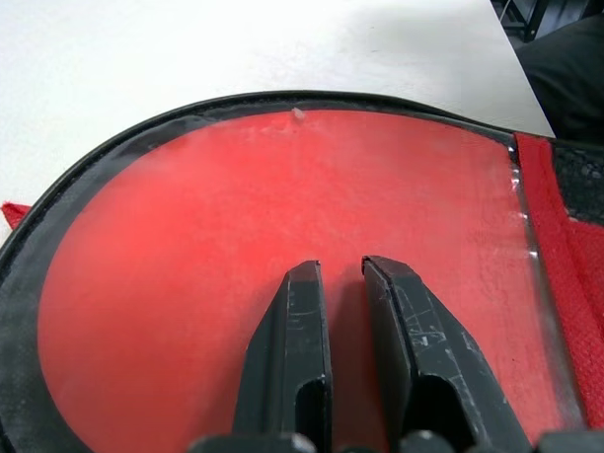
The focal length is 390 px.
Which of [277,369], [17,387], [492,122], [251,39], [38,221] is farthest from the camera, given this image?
[251,39]

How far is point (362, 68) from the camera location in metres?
0.227

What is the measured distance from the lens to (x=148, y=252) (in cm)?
12.0

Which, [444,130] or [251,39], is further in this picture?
[251,39]

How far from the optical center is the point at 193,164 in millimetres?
141

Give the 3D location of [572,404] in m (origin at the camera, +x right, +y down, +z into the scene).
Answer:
(0.062, 0.041, 0.087)

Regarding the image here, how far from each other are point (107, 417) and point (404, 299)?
7.1 centimetres

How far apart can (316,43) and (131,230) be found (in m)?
0.184

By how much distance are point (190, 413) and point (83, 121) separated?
164 mm

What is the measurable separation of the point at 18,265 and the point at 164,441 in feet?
0.221

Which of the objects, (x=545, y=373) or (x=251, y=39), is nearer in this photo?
(x=545, y=373)

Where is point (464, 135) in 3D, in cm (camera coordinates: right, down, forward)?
(6.5, -3.6, 15.4)

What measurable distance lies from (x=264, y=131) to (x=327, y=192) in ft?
0.117

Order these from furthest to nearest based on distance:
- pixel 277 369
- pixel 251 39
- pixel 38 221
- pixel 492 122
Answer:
pixel 251 39
pixel 492 122
pixel 38 221
pixel 277 369

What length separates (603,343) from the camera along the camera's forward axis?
95 mm

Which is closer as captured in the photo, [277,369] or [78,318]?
[277,369]

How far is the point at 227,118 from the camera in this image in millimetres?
151

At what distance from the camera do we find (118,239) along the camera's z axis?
121 mm

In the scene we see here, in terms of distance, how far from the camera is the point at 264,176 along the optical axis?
13.9cm

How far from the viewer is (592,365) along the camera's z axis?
92mm

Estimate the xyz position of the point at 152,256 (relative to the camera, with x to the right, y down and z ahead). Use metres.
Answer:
(-0.046, 0.009, 0.119)

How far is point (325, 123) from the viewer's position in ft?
0.490

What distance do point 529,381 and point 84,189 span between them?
0.142m
